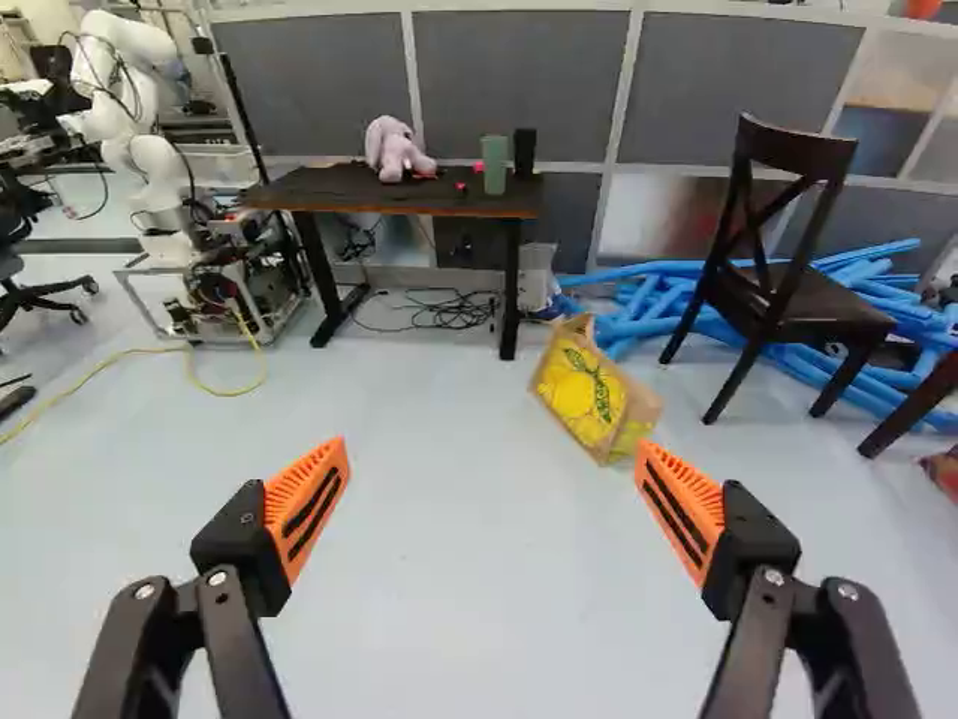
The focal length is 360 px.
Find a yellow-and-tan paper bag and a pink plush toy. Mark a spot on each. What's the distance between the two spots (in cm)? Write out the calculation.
Yellow-and-tan paper bag: at (595, 393), depth: about 116.4 cm
Pink plush toy: at (395, 146), depth: about 134.3 cm
Offset in the image plane: about 115.6 cm
Depth offset = 134.3 - 116.4 = 17.9 cm
Distance = sqrt(offset in the image plane^2 + depth offset^2) = sqrt(115.6^2 + 17.9^2) = 117.0 cm
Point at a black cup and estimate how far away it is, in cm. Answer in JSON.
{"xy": [524, 149], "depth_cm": 130.9}
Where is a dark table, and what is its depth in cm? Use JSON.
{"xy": [394, 192], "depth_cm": 126.4}
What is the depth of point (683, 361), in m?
1.571
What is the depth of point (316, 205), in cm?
118.6
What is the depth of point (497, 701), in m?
0.726
